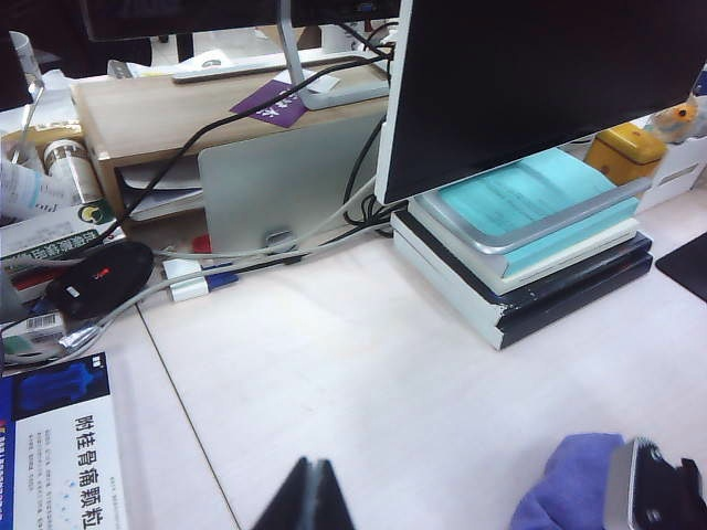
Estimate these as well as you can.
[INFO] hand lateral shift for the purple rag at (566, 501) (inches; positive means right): 7
